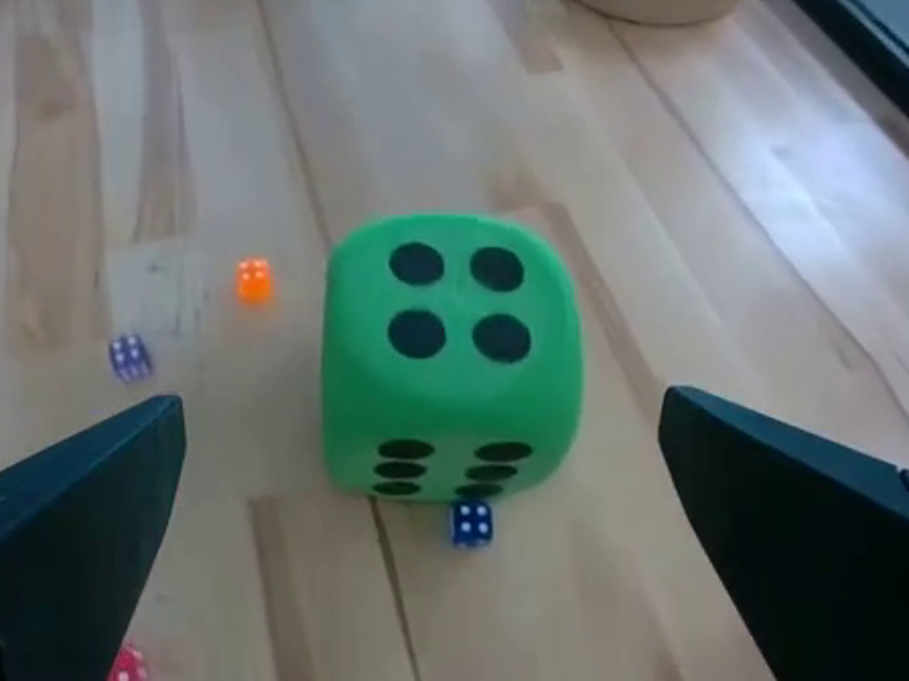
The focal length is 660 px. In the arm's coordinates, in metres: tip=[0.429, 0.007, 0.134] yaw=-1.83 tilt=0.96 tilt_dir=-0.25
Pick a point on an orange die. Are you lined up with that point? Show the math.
Orange die: at (254, 286)
Going straight down, the gripper lands at: (407, 604)
Error right in the picture ~ -0.064 m
Error up in the picture ~ 0.125 m
Picture right, in the arm's axes = (cos(yaw), sin(yaw)) = (cos(-1.83), sin(-1.83)) = (-0.256, -0.967)
Picture up, in the arm's axes = (-sin(yaw), cos(yaw)) = (0.967, -0.256)
Move = error right * picture right + error up * picture up = -0.064 * (-0.256, -0.967) + 0.125 * (0.967, -0.256) = (0.137, 0.030) m
New position = tip + move = (0.429, 0.007) + (0.137, 0.030) = (0.566, 0.037) m
Distance to move = sqrt(0.137**2 + 0.030**2) = 0.140 m
Lined up (within 0.02 m)? 0.140 >= 0.02, so no
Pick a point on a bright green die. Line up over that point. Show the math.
Bright green die: at (453, 331)
Going straight down, the gripper lands at: (407, 604)
Error right in the picture ~ 0.011 m
Error up in the picture ~ 0.060 m
Picture right, in the arm's axes = (cos(yaw), sin(yaw)) = (cos(-1.83), sin(-1.83)) = (-0.256, -0.967)
Picture up, in the arm's axes = (-sin(yaw), cos(yaw)) = (0.967, -0.256)
Move = error right * picture right + error up * picture up = 0.011 * (-0.256, -0.967) + 0.060 * (0.967, -0.256) = (0.055, -0.026) m
New position = tip + move = (0.429, 0.007) + (0.055, -0.026) = (0.484, -0.019) m
Distance to move = sqrt(0.055**2 + (-0.026)**2) = 0.061 m
Lined up before moving (within 0.02 m)? 0.061 >= 0.02, so no
